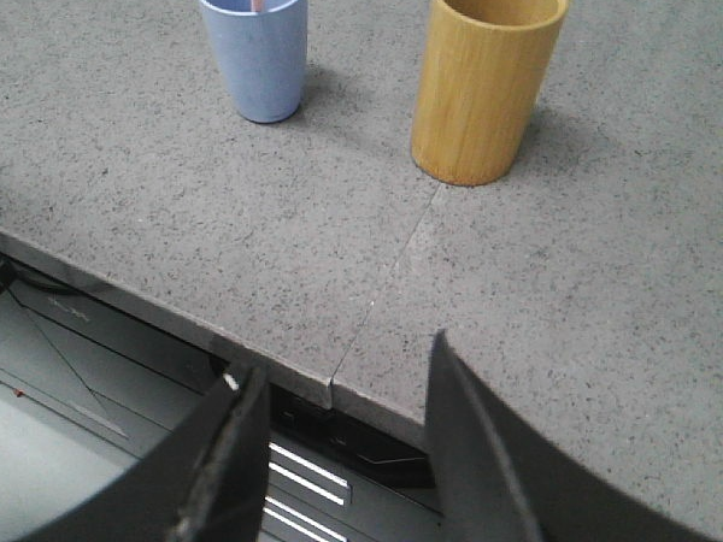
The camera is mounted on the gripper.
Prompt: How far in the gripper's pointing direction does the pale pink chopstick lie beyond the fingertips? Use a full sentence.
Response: To be level with the pale pink chopstick, the gripper must still advance 0.334 metres.

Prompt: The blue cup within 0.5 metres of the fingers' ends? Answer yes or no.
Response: yes

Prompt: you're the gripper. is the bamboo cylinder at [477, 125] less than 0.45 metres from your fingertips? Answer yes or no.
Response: yes

